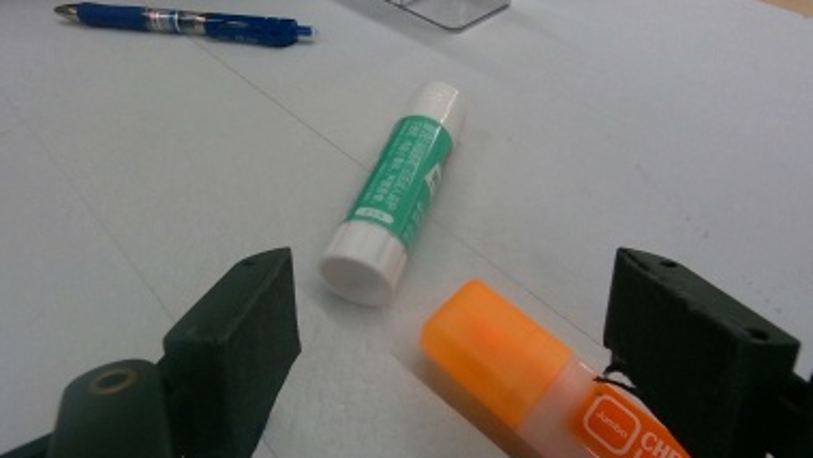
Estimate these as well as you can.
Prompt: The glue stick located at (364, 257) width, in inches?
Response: 0.8 inches

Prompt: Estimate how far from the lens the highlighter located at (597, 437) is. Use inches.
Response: 4.5 inches

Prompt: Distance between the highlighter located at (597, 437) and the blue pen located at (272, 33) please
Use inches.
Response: 9.6 inches

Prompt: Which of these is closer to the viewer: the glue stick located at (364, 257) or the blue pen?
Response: the glue stick

